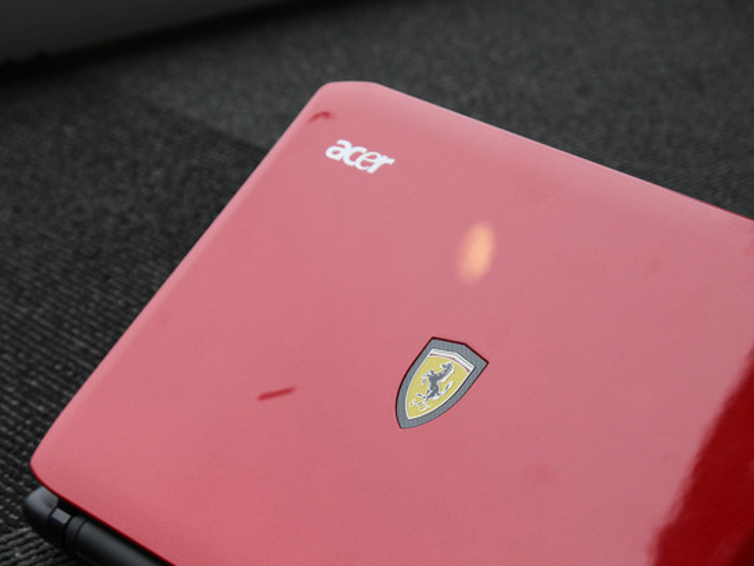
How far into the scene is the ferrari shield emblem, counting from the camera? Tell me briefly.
Estimated at 79.2cm.
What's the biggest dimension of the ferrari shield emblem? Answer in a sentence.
My estimate is 3.8cm.
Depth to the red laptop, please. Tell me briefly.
76.5cm.
